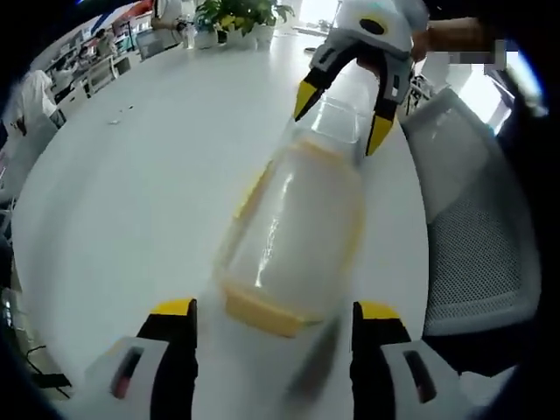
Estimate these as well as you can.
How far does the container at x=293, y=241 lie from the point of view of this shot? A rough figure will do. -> 168 mm.
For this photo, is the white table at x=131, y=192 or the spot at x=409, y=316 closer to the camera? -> The spot at x=409, y=316.
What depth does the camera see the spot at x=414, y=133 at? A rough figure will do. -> 305 mm.
